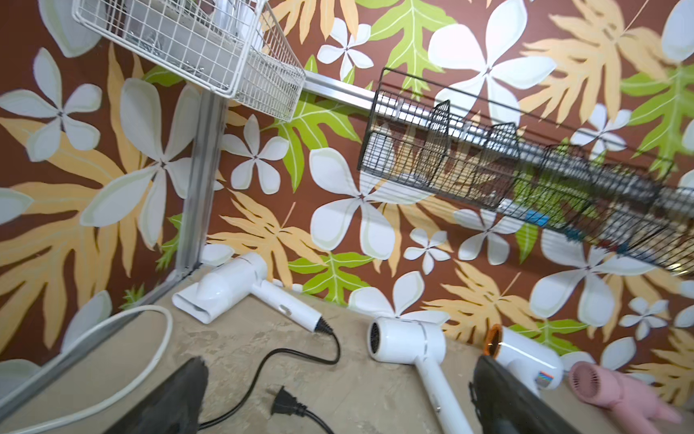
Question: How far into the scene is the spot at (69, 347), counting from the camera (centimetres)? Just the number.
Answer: 35.6

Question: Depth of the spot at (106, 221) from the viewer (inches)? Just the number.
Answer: 14.3

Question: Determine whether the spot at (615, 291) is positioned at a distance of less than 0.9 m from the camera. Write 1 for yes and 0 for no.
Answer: 1

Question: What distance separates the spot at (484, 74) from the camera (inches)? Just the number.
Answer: 19.9

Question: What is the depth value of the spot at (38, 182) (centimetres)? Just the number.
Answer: 26.7

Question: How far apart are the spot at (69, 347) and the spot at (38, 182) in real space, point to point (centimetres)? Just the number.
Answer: 22.4

